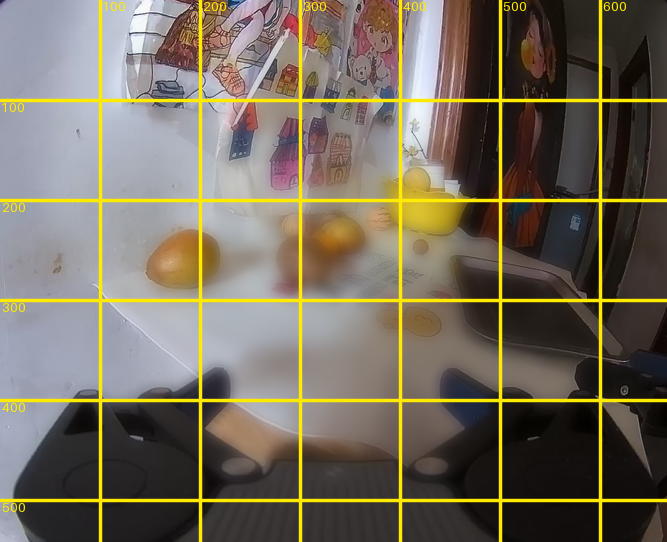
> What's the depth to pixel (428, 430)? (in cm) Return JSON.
{"estimate_cm": 16.6}
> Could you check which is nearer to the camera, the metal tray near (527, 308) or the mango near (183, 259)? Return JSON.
{"estimate": "mango"}
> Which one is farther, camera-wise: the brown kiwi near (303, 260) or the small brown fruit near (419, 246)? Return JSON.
{"estimate": "small brown fruit"}
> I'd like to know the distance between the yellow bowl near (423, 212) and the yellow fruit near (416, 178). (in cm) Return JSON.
{"estimate_cm": 7.2}
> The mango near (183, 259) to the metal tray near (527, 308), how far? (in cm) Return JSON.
{"estimate_cm": 39.2}
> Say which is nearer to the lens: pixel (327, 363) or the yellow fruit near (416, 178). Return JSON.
{"estimate": "pixel (327, 363)"}
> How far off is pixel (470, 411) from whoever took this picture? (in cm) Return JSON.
{"estimate_cm": 10.0}
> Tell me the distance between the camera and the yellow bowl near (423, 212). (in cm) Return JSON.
{"estimate_cm": 65.0}
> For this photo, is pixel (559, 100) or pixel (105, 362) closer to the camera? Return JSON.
{"estimate": "pixel (105, 362)"}
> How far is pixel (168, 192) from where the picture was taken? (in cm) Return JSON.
{"estimate_cm": 31.8}
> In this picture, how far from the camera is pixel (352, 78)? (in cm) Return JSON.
{"estimate_cm": 51.2}
